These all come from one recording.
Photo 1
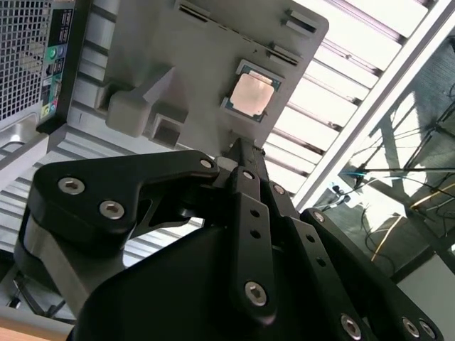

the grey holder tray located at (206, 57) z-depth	326 millimeters.
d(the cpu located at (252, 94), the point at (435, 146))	1291 millimeters.
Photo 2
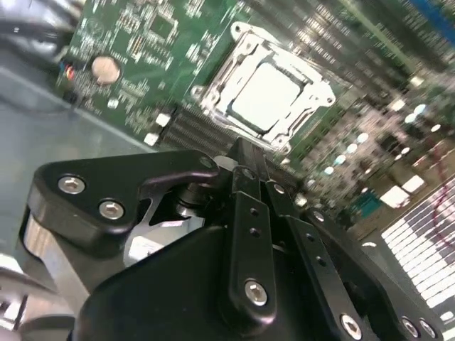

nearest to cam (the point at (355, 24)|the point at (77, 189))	The point at (77, 189).
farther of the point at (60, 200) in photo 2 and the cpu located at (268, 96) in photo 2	The cpu located at (268, 96) in photo 2.
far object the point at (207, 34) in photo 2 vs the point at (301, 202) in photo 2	The point at (301, 202) in photo 2.
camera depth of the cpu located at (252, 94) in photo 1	330 millimeters.
